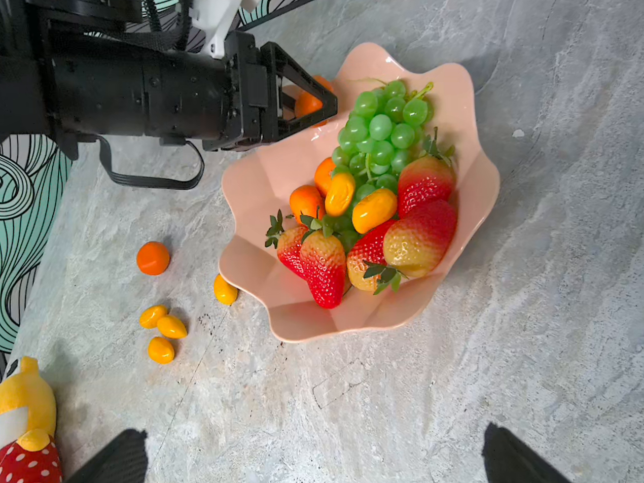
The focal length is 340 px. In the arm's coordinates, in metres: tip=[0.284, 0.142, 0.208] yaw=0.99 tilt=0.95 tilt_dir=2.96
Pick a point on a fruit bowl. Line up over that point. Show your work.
Fruit bowl: pixel (261, 179)
Spot straight below the gripper: (435, 416)
Offset right in the picture ≈ -0.143 m
Offset up in the picture ≈ 0.216 m
Picture right, in the arm's axes = (cos(yaw), sin(yaw)) = (cos(0.99), sin(0.99)) = (0.549, 0.836)
Picture up, in the arm's axes = (-sin(yaw), cos(yaw)) = (-0.836, 0.549)
Move = offset right * picture right + offset up * picture up = -0.143 * (0.549, 0.836) + 0.216 * (-0.836, 0.549) = (-0.259, -0.001) m
Goal = tip + move = (0.284, 0.142) + (-0.259, -0.001) = (0.025, 0.141) m
Distance to move = sqrt((-0.259)^2 + (-0.001)^2) = 0.259 m
Lined up already (within 0.02 m)? 0.259 >= 0.02, so no
